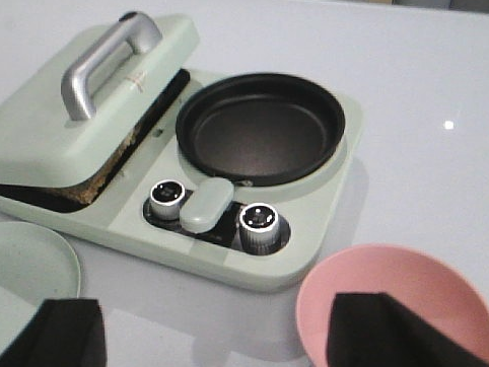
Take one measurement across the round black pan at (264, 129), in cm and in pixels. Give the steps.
Physical size ≈ 15.9 cm
Edge pixels: (177, 129), (343, 129)
Size in the image = 343 − 177 = 166 px
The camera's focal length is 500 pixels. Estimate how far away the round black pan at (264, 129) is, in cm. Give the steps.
Distance = focal length × physical size ÷ size in the image = 500 × 15.9 ÷ 166 = 47.9 cm
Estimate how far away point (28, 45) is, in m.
0.804
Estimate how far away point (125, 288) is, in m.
0.462
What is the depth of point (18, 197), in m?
0.478
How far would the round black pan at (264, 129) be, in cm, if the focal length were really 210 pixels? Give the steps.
Distance = focal length × physical size ÷ size in the image = 210 × 15.9 ÷ 166 = 20.1 cm
